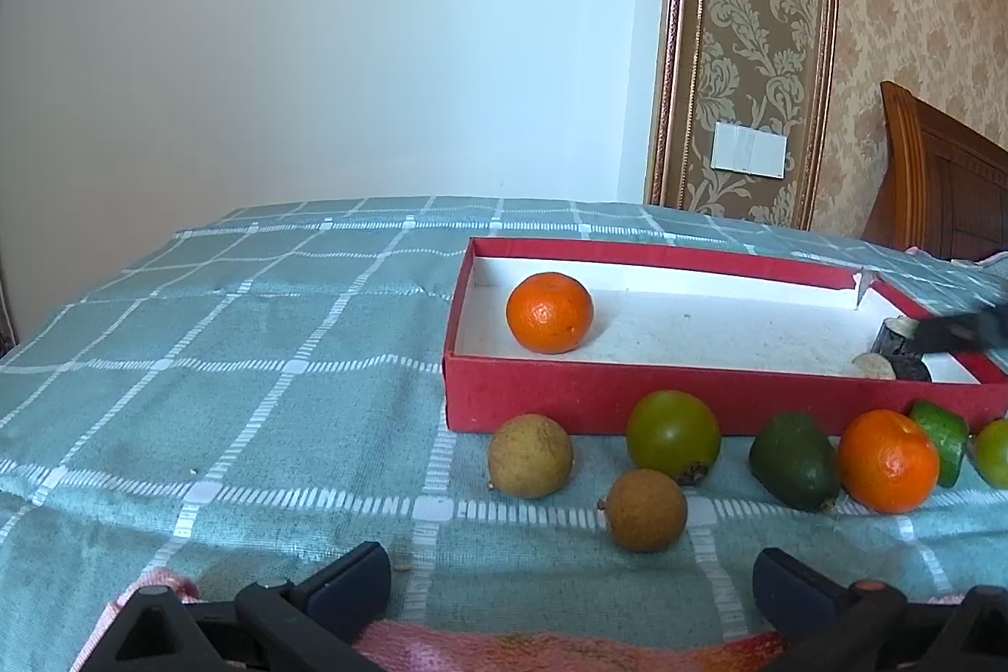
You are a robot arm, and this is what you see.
From the viewpoint of this photo, the small brown round fruit located at (642,509) is 16 cm away.
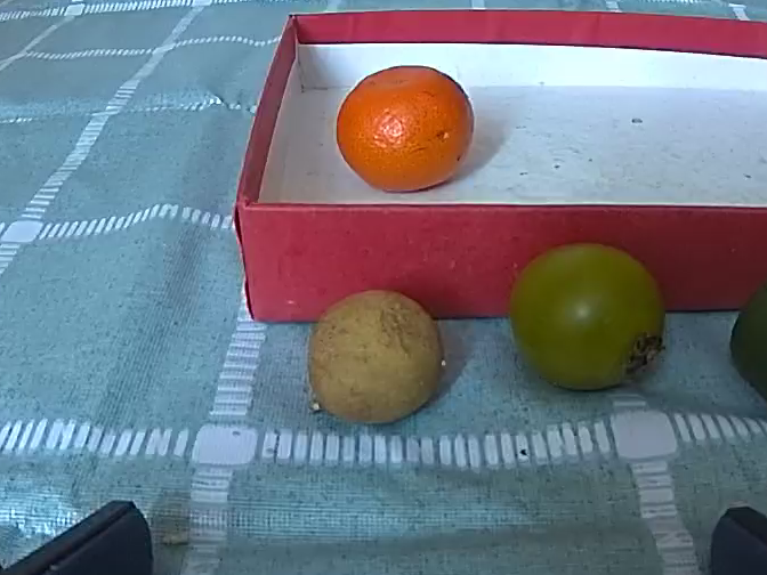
From the viewpoint of this photo, the red box is 34 cm away.
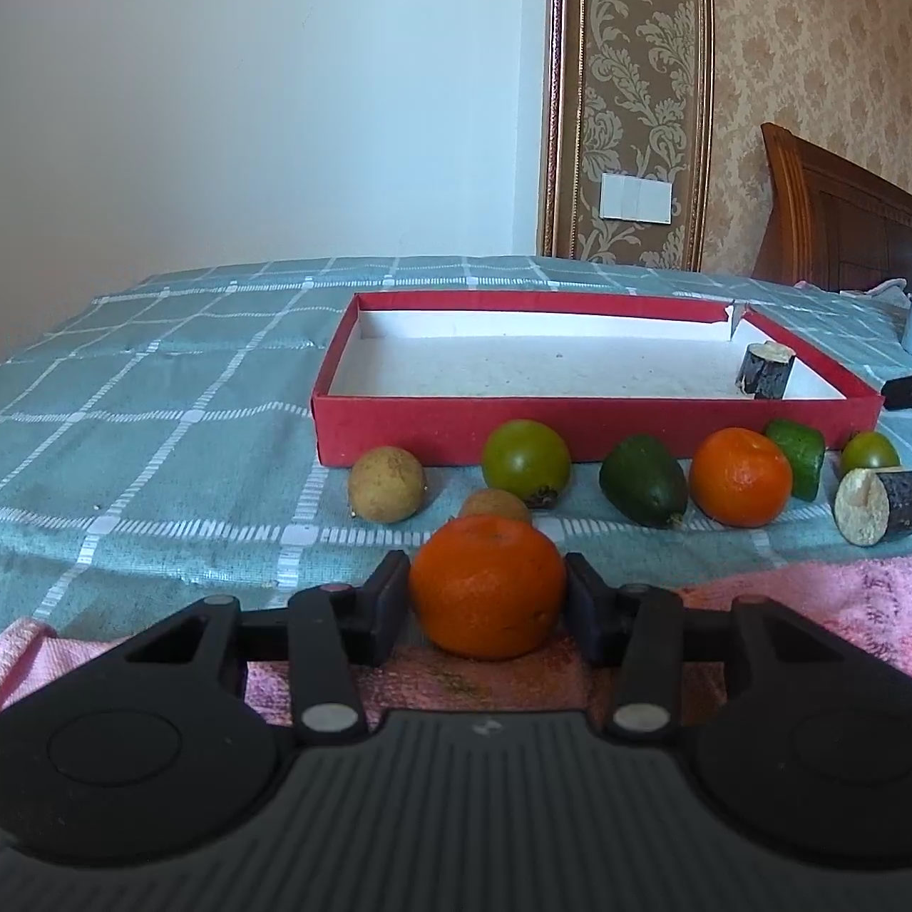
From the viewpoint of this photo, the dark green avocado-like fruit located at (641,475) is 19 cm away.
